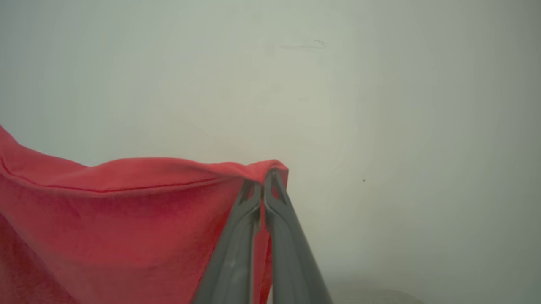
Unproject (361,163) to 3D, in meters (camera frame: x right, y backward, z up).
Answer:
(0.217, -0.493, 0.007)

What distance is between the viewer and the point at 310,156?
50.1 cm

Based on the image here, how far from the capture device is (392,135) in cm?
47.7

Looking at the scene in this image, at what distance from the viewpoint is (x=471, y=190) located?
0.478m

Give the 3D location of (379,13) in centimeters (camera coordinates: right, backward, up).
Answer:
(22.8, -42.3, 32.2)

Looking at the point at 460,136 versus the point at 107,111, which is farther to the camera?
the point at 107,111

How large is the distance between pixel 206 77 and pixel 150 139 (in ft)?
0.714

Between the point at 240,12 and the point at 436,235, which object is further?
the point at 436,235

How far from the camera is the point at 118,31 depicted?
1.606 ft

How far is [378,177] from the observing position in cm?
49.5

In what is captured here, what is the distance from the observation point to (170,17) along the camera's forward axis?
475 millimetres

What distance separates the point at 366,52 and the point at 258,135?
0.301 meters

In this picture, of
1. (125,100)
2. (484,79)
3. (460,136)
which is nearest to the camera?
(484,79)

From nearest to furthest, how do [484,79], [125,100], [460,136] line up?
[484,79] < [460,136] < [125,100]

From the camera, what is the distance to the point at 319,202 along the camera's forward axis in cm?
52.1

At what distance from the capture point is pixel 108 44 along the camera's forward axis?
49.8 cm

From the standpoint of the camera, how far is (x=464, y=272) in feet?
1.719

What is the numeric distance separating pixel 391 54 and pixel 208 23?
0.417 metres

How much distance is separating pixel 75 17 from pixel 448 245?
1119 millimetres

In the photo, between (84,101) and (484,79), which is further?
(84,101)

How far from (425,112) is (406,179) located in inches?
6.26

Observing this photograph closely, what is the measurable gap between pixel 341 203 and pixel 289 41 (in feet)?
1.326

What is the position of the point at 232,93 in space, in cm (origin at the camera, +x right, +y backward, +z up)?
(-9.3, -49.8, 17.5)
